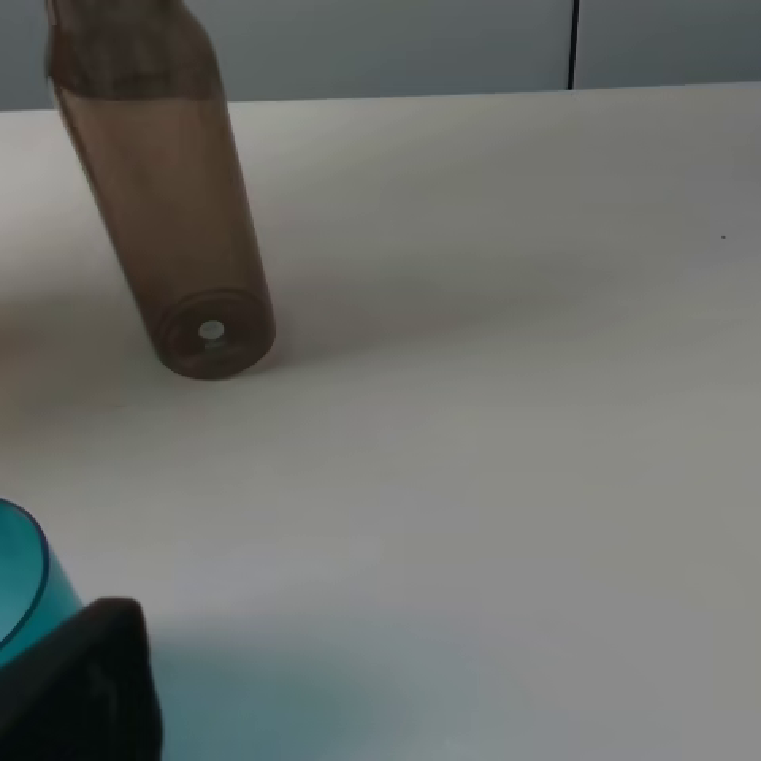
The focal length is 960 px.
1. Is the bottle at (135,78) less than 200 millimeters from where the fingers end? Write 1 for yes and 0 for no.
0
